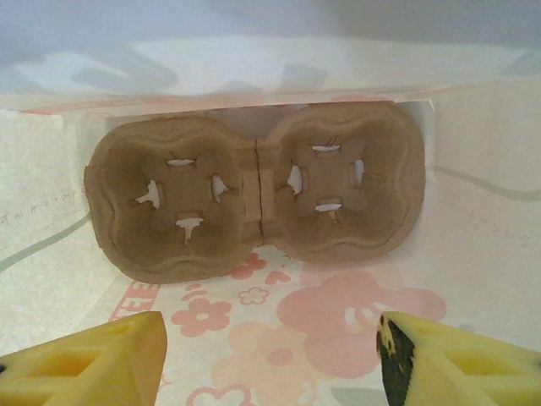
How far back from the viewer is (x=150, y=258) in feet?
0.747

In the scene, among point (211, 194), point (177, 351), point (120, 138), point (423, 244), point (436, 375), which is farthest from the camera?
point (211, 194)

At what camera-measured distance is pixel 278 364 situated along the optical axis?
0.488ft

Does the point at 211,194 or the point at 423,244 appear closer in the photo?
the point at 423,244

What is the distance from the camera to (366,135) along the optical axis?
9.43 inches

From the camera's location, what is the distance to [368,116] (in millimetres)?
208

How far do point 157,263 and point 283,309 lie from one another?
0.305ft

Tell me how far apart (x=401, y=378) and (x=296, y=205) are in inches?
7.25

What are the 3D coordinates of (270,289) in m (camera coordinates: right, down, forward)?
(0.003, 0.054, 0.209)

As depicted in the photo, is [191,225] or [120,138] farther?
[191,225]

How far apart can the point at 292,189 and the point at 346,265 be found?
0.069 metres

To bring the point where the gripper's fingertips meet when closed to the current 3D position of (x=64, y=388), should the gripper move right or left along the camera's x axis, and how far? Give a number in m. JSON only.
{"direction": "left", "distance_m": 0.036}

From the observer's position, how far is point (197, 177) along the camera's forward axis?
0.816ft

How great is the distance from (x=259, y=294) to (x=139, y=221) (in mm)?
100

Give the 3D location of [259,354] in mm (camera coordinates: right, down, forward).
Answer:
(-3, 71, 156)

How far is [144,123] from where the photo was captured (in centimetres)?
20.0

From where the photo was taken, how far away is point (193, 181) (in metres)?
0.249

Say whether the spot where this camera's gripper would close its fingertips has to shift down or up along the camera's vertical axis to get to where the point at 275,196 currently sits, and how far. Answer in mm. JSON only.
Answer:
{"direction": "up", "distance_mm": 40}

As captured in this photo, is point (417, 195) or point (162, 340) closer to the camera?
point (162, 340)

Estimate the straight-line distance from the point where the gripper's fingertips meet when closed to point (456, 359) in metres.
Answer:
0.045

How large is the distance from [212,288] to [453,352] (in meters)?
0.167

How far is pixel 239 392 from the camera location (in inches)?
5.34

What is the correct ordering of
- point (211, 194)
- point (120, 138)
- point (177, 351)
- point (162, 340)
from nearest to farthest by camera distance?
point (162, 340) → point (177, 351) → point (120, 138) → point (211, 194)

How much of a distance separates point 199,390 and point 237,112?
0.178m

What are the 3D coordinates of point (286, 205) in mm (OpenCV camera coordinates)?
(15, 1, 241)

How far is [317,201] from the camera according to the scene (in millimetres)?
264

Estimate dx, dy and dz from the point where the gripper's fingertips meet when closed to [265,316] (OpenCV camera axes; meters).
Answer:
(-0.002, 0.027, 0.091)
